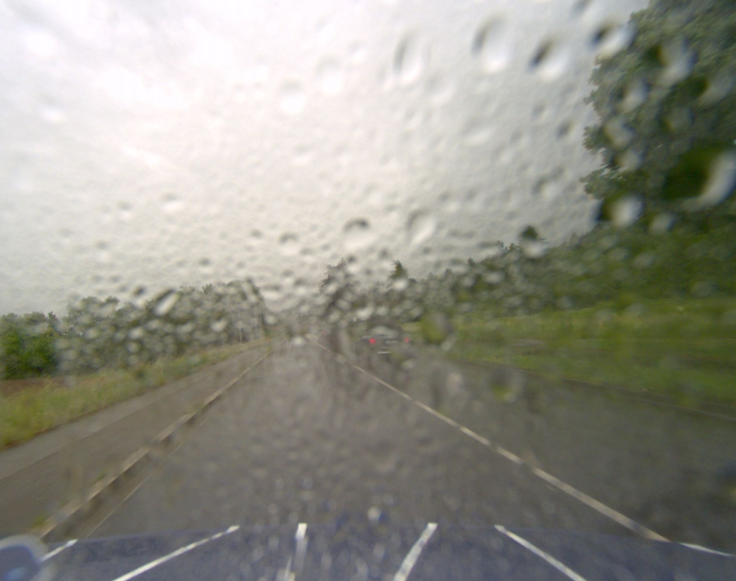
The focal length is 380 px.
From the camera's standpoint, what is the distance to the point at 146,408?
6.96 m

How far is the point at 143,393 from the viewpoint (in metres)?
8.51

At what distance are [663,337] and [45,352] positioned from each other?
7762 centimetres

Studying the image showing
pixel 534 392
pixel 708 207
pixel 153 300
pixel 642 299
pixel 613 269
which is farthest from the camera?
pixel 613 269

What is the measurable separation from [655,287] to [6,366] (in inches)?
4023

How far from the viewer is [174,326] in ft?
167

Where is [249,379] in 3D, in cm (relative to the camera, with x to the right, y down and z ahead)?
(-423, 308, 1259)

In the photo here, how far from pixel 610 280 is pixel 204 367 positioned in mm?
67846

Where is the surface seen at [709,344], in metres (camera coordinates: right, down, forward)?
(11.33, 2.02, 15.29)

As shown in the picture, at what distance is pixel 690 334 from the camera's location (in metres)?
19.6

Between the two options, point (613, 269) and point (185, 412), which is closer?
point (185, 412)

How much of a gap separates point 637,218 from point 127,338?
181ft

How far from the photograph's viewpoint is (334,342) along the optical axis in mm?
51319

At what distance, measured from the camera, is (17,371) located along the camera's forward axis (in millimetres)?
55242

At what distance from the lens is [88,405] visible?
255 inches

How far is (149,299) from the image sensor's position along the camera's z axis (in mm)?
53828

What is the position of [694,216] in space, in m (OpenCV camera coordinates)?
(9.17, -2.00, 13.33)

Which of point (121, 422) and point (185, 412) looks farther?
point (185, 412)

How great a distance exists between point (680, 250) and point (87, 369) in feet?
301

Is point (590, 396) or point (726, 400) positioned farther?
point (590, 396)

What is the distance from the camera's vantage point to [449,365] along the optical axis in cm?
1358

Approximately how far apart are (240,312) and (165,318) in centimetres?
1565

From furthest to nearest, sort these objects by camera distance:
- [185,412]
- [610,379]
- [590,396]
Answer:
[610,379], [590,396], [185,412]
